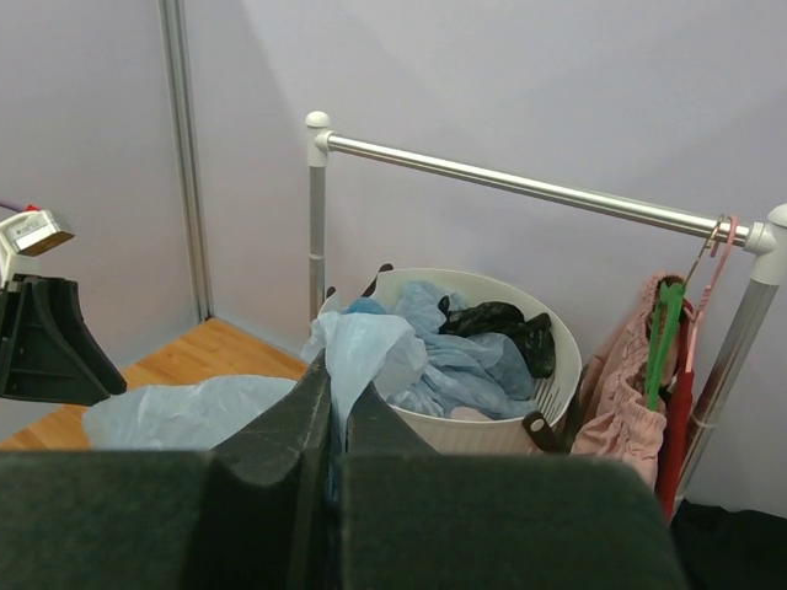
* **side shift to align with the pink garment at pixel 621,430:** 0.235m to the right
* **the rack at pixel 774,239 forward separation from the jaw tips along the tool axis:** 0.218m
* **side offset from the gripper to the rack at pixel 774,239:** 0.330m to the right
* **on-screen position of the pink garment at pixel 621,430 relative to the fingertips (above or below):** below
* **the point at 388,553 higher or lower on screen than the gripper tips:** lower
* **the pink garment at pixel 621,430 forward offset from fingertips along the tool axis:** 0.126m
